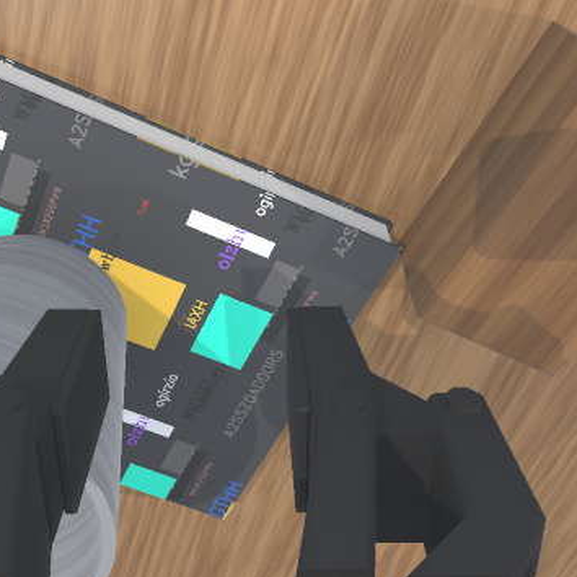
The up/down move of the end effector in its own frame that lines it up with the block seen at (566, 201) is 0.9 centimetres up.
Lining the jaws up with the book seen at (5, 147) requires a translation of 5.9 centimetres left and 1.3 centimetres up.
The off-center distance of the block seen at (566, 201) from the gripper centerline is 8.6 centimetres right.
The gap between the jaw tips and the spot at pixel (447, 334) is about 13.9 centimetres.
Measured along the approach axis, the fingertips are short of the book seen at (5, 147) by 8.1 centimetres.
